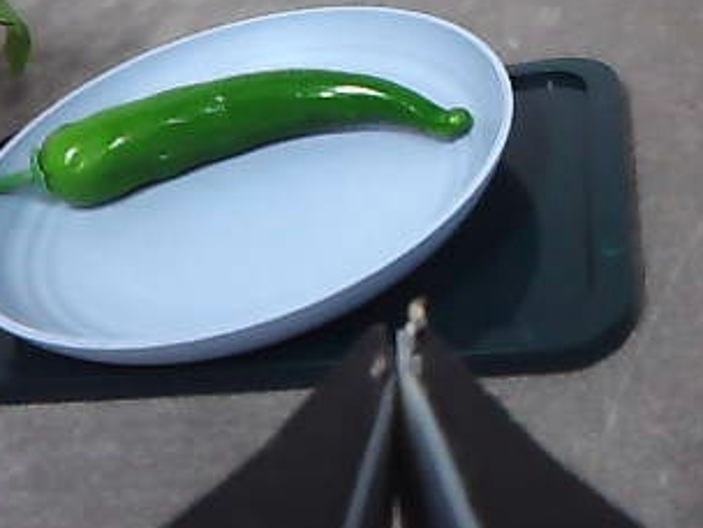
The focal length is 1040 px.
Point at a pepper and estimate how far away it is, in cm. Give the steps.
Pixel: (144, 142)
Edges: (32, 165), (416, 93)
Apparent size = sqrt((416 - 32)^2 + (165 - 93)^2) = 391 px
Physical size: about 14.5 cm
Depth = focal length * physical size / apparent size = 1040 * 14.5 / 391 = 38.6 cm
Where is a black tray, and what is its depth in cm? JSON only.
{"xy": [530, 288], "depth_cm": 31.5}
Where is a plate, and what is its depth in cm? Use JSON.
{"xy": [227, 258], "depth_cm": 35.7}
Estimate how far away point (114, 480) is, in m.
0.29
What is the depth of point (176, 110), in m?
0.39
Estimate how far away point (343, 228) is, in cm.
35.7
